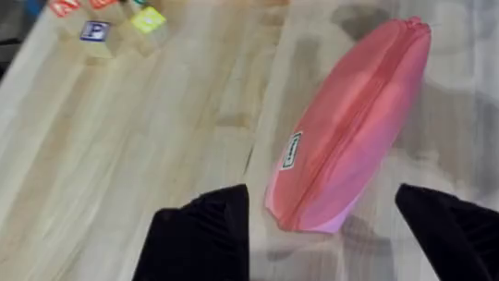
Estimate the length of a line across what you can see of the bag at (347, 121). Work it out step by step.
Actual span: about 8.4 cm
Edge pixels: (313, 100), (388, 147)
Span in the image = sqrt((388 - 313)^2 + (147 - 100)^2) = 89 px
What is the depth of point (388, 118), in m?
0.283
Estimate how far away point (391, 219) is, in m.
0.330
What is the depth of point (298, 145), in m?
0.303
